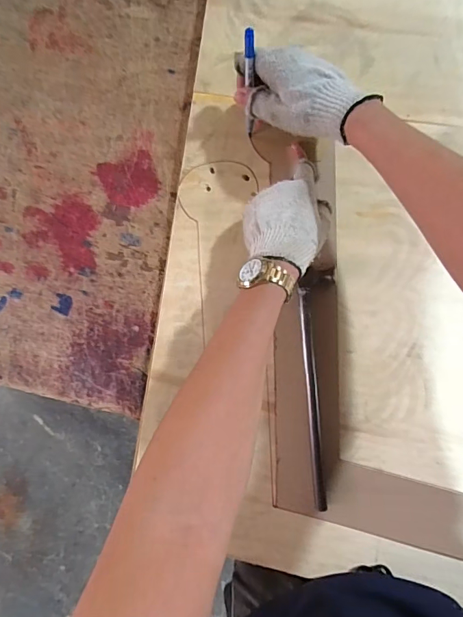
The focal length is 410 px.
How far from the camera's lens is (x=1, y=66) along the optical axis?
55.5cm

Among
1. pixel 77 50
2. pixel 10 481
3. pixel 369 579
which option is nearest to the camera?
pixel 369 579

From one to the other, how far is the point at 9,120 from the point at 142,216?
23.1 centimetres

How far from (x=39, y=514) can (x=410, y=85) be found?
1617 mm

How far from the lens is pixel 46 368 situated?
590 millimetres

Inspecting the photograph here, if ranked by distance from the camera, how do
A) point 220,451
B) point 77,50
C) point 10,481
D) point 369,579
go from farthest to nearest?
point 10,481 → point 77,50 → point 369,579 → point 220,451

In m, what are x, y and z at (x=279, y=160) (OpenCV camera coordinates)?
(0.059, -0.181, 0.498)

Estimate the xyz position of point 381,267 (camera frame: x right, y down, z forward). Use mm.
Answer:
(180, -49, 489)

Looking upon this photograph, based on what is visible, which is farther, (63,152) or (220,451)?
(63,152)

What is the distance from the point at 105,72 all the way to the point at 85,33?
5.6cm

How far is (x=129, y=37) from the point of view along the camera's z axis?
1.738ft

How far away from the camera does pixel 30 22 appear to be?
546 mm

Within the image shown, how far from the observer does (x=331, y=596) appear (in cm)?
46.5

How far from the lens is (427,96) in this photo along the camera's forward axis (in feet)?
1.546

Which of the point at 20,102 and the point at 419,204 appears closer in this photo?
the point at 419,204

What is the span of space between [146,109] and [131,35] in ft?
0.311

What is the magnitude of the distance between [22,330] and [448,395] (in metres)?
0.573

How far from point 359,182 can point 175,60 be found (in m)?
0.287

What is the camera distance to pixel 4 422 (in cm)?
141.9

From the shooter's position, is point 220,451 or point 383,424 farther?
point 383,424

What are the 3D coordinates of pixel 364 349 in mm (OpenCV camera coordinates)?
(161, 50, 496)

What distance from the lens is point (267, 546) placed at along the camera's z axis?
531 millimetres

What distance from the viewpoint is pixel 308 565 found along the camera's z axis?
0.522 metres
